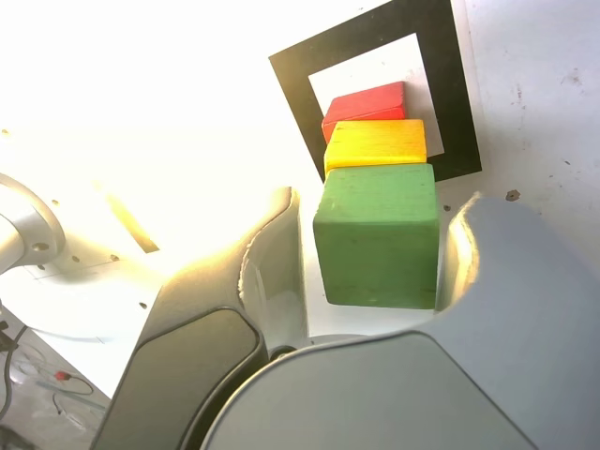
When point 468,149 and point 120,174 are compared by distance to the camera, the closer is point 468,149.
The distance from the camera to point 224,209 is 11.3 inches.
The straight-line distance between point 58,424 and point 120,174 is 140.5 inches.
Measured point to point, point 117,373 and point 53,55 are 16.9 inches apart.
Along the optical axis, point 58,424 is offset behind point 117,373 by 94.7 inches.
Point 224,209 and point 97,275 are 7.4 inches apart.
